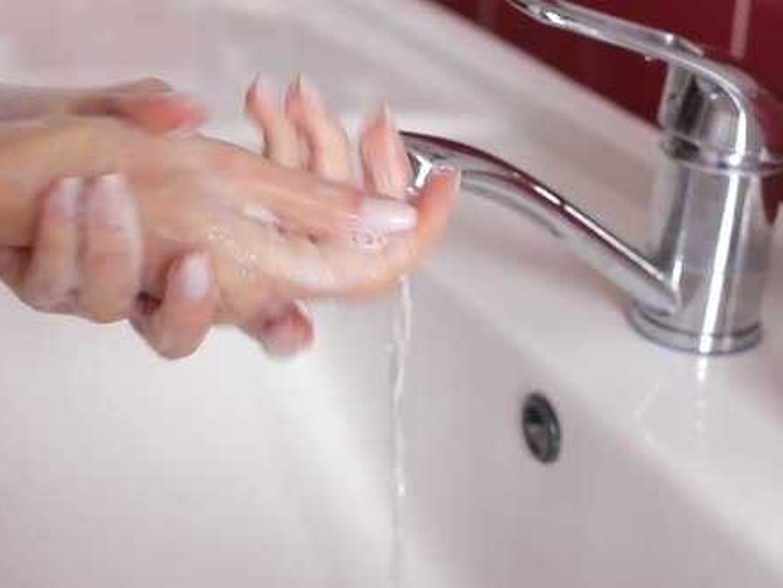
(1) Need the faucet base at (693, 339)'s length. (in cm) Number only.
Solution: 4.9
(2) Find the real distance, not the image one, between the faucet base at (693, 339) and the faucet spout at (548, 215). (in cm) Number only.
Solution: 7.6
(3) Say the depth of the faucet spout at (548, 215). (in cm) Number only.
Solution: 79.0
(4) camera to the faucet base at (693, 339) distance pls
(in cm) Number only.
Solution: 80.8
